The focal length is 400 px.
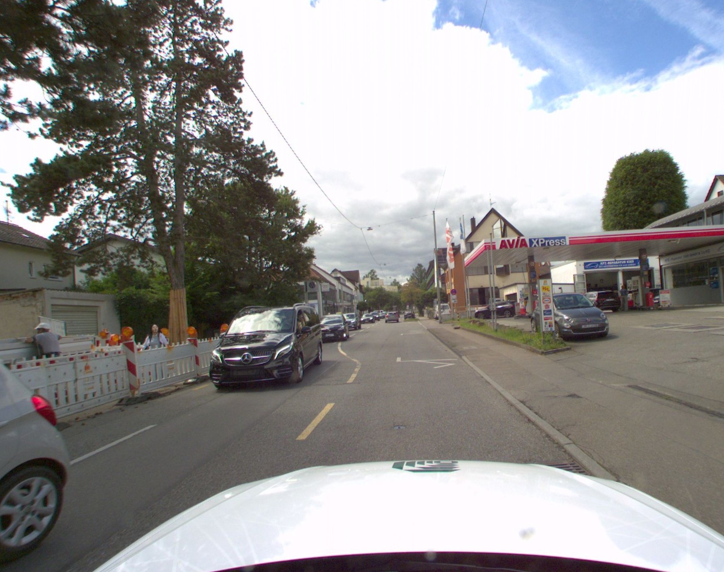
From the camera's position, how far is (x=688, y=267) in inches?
1018

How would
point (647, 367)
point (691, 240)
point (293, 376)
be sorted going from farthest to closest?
point (691, 240), point (293, 376), point (647, 367)

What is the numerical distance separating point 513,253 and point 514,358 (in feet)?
45.1

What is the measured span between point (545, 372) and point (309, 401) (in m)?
5.16

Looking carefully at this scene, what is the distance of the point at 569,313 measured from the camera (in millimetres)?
11738

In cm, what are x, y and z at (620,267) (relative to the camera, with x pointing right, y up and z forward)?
(2590, 193, 3707)

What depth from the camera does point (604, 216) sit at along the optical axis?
49.0 meters

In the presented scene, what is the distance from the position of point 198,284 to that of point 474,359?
24.4 meters

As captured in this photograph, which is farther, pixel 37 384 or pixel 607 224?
pixel 607 224

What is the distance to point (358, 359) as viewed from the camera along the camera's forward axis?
13.5 meters

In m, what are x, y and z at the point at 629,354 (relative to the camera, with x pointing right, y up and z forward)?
(6.40, -1.61, 8.73)

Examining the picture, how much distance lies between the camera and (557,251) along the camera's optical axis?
22.9m

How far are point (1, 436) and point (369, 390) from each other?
225 inches

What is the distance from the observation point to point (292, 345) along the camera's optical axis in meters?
9.61

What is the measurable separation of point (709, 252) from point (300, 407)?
90.3 feet

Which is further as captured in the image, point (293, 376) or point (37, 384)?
point (293, 376)

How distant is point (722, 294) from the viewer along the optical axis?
69.8 feet

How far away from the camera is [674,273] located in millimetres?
25967

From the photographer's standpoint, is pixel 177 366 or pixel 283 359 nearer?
pixel 283 359

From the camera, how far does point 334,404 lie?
691cm

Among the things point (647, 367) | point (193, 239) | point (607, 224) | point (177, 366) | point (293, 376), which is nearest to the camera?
point (647, 367)

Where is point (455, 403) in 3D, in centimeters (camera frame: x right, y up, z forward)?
(157, -193, 641)

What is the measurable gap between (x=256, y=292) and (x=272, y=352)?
2233cm
